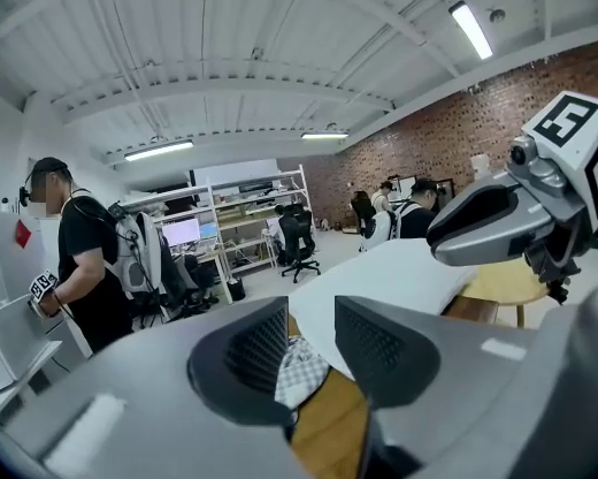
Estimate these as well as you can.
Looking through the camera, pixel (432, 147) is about 2.39 m away.
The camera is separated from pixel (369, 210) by 2.68 m.
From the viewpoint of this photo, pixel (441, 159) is 2.33 m away.
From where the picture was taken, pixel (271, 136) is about 3.37 m away.
